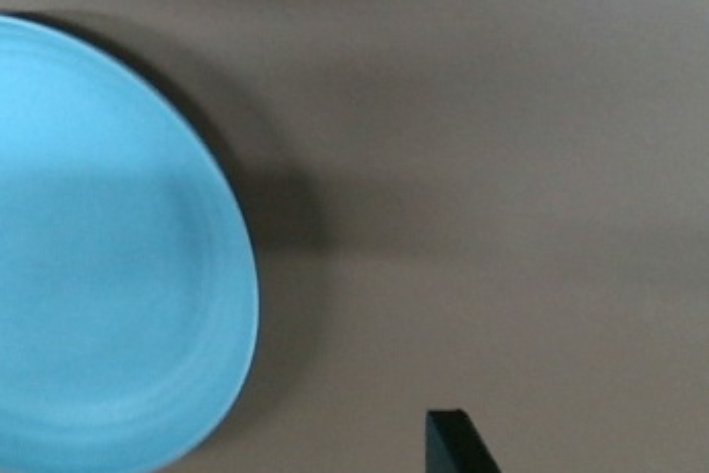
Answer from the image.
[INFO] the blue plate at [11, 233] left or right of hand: left
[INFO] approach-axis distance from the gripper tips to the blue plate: 16.8 centimeters
